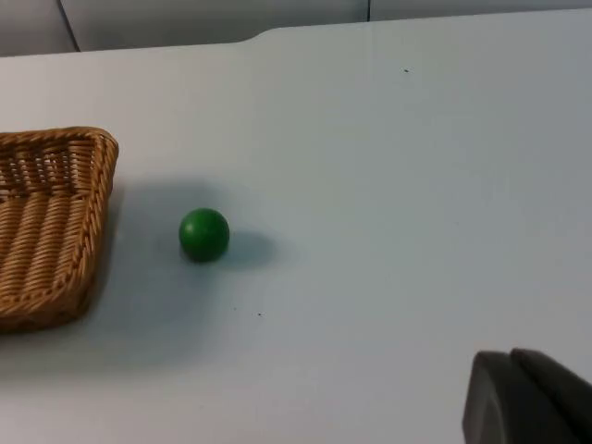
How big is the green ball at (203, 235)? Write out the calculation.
Real size ≈ 4.5 cm
Opposite edges: (203, 208), (203, 261)
Size in the image = 261 − 208 = 53 px
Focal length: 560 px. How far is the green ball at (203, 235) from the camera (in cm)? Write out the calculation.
Distance from the camera = focal length × real size / size in the image = 560 × 4.5 / 53 = 47.5 cm
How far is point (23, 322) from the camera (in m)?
0.434
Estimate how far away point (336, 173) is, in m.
0.563
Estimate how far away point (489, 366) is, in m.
0.111
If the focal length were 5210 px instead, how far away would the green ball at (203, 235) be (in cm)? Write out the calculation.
Distance from the camera = focal length × real size / size in the image = 5210 × 4.5 / 53 = 442.4 cm
